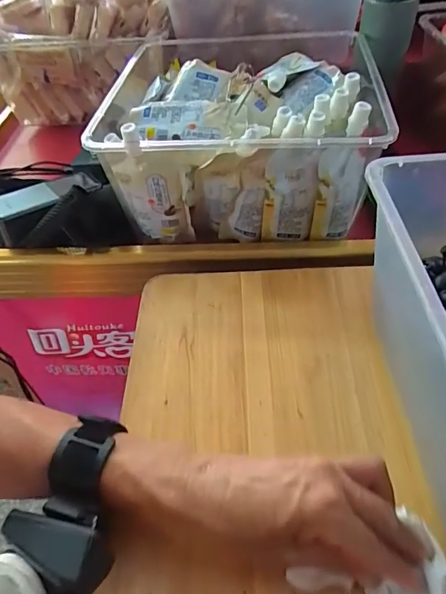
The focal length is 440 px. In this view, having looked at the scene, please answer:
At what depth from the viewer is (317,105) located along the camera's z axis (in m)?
0.42

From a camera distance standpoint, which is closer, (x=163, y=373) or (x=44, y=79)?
(x=163, y=373)

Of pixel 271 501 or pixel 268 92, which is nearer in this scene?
pixel 271 501

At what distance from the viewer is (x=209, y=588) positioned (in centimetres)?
27.5

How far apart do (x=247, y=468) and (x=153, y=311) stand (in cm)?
21.0

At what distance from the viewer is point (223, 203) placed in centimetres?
48.6

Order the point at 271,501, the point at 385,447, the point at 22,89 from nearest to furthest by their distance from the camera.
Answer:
1. the point at 271,501
2. the point at 385,447
3. the point at 22,89

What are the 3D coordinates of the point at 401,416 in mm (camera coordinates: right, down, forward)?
(137, 92, 336)

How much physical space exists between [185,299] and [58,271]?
173mm

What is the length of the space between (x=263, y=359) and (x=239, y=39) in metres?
0.46

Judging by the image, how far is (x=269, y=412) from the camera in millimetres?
356

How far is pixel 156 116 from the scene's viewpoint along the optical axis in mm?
475

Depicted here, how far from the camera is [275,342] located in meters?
0.40

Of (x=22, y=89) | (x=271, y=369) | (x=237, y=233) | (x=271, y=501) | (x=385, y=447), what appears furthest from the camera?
(x=22, y=89)

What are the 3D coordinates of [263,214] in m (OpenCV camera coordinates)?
(0.044, -0.089, 0.474)

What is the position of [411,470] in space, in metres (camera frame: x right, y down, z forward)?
(0.144, 0.133, 0.335)

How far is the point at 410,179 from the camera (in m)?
0.33

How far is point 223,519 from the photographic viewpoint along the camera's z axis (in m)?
0.24

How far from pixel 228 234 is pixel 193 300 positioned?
0.10 meters

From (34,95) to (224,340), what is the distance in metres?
0.56

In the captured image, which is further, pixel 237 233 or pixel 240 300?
pixel 237 233

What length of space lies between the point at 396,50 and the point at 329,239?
0.30 m

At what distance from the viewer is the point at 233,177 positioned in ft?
1.50
